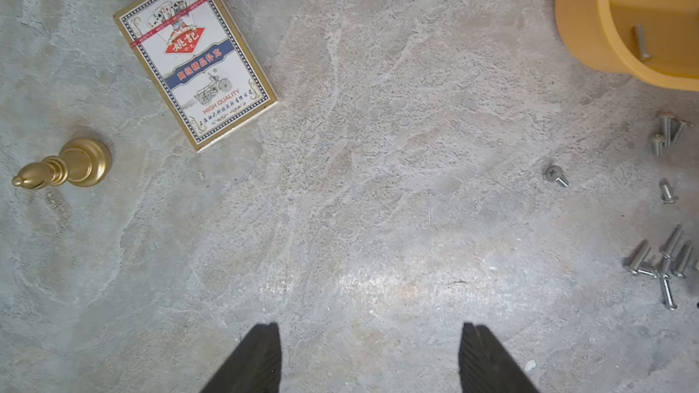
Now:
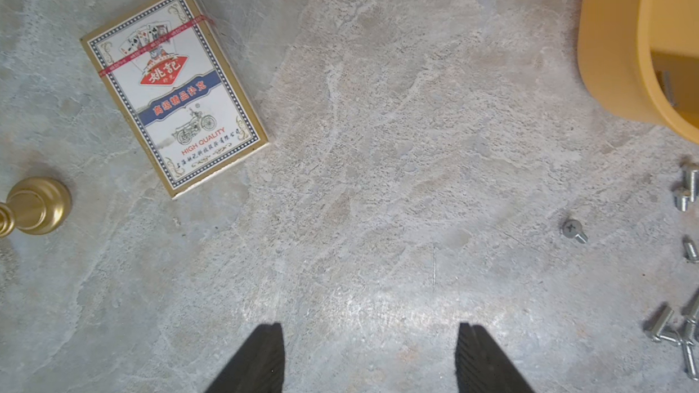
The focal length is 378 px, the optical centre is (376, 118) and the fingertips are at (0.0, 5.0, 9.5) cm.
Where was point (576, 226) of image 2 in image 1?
[557, 171]
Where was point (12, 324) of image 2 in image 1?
[67, 264]
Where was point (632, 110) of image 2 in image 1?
[605, 63]
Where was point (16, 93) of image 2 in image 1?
[61, 66]
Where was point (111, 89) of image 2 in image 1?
[141, 58]
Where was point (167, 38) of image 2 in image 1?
[186, 12]
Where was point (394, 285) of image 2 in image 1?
[393, 227]
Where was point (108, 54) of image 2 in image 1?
[137, 28]
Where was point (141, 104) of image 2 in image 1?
[167, 70]
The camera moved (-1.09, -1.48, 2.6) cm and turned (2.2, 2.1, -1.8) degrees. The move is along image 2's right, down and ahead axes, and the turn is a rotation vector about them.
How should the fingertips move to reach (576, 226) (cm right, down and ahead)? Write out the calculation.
In image 1: (557, 171)
Lens distortion: small
Corrected for the turn = (557, 171) rotated by (-2.2, -2.1, 1.8) degrees = (539, 190)
Shift in x = 539 - 576 = -37 px
Pixels from centre = 539 - 376 = 163 px
Depth = (focal length × move right - pixels from centre × move ahead) / shift = (378 × (-1.09) - 163 × 2.6) / (-37) = (-412.02 - 423.8) / (-37) = -835.82 / (-37) = 22.6 cm
Right of the camera ≈ 12.0 cm
Down from the camera ≈ 6.0 cm
Offset = (right, down, depth) - fingertips = (12.0, 6.0, 22.6) - (0.0, 5.0, 9.5) = (12.0, 1.0, 13.1) cm
If I closed now, would that point be between the fingertips? no
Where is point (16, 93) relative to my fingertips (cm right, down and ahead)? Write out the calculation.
In image 1: (61, 66)
Lens distortion: small
Corrected for the turn = (61, 66) rotated by (-2.2, -2.1, 1.8) degrees = (40, 69)
Shift in x = 40 - 16 = 24 px
Pixels from centre = 40 - 376 = -336 px
Depth = (focal length × move right - pixels from centre × move ahead) / shift = (378 × (-1.09) - (-336) × 2.6) / 24 = (-412.02 - (-873.6)) / 24 = 461.58 / 24 = 19.2 cm
Right of the camera = (x - centre x) × depth / focal length = (16 - 376) × 19.2 / 378 = -18.3 cm
Down from the camera = (y - centre y) × depth / focal length = (93 - 118) × 19.2 / 378 = -1.3 cm
Offset = (right, down, depth) - fingertips = (-18.3, -1.3, 19.2) - (0.0, 5.0, 9.5) = (-18.3, -6.3, 9.7) cm
If I closed now, would that point be between the fingertips? no
